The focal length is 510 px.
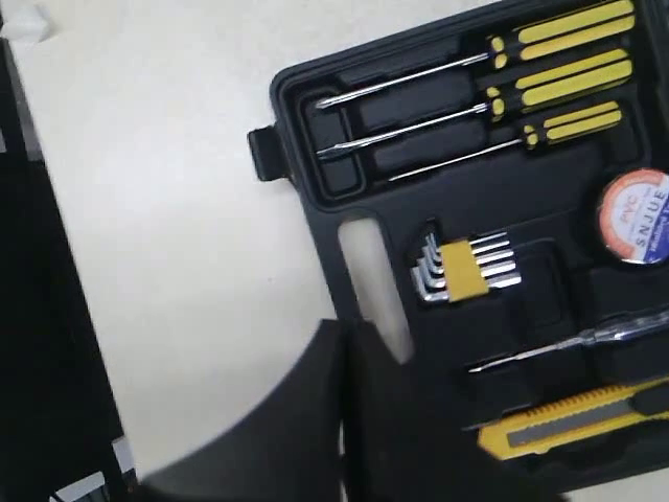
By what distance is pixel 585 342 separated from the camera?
28.7 cm

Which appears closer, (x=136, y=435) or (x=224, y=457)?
(x=224, y=457)

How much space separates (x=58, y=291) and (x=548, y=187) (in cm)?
43.6

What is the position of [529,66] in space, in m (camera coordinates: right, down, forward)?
(0.106, -0.088, 0.281)

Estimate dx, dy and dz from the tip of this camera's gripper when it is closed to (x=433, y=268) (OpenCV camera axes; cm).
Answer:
(5.5, -1.2, 17.0)

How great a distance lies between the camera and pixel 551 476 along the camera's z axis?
291 millimetres

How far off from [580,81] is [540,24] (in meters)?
0.036

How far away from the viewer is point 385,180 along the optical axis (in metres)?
0.291

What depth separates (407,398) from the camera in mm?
83

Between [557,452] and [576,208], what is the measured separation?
0.455ft

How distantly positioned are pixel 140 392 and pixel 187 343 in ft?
0.145

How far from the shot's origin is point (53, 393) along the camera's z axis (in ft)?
1.601

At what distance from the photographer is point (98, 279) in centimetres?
32.5

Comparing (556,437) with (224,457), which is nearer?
(224,457)

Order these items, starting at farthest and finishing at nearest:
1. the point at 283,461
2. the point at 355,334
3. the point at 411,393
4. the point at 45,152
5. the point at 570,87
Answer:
the point at 45,152 → the point at 570,87 → the point at 355,334 → the point at 411,393 → the point at 283,461

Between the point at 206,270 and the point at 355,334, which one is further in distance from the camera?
the point at 206,270

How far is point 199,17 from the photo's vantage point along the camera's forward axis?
1.017 ft

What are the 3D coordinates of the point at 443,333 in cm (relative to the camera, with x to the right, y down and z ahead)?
(6.2, 5.8, 29.2)

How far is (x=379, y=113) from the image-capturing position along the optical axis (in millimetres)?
289

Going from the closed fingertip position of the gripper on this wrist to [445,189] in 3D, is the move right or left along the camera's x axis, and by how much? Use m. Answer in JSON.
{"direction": "right", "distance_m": 0.060}

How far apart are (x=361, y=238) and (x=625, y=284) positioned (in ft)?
0.478

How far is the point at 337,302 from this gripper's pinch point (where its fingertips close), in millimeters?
169

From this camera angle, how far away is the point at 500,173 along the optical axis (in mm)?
281

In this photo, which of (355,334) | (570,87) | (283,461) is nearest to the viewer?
(283,461)

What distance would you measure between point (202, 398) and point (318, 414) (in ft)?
0.908

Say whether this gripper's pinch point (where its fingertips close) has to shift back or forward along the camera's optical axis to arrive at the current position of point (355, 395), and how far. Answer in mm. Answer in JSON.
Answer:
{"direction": "back", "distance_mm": 29}

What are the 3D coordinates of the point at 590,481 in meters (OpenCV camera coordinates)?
(0.141, 0.139, 0.286)
